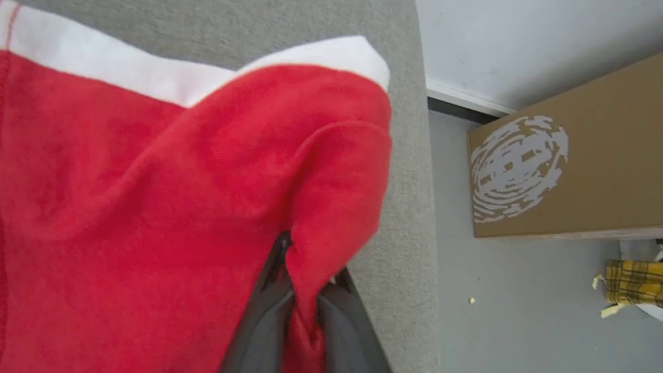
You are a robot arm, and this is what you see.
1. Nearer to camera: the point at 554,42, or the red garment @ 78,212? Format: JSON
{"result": "red garment @ 78,212"}
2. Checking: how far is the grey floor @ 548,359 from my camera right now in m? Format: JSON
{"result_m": 0.748}
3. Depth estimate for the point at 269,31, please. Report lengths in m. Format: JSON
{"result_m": 0.188}
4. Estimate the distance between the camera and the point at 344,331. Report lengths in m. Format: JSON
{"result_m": 0.067}
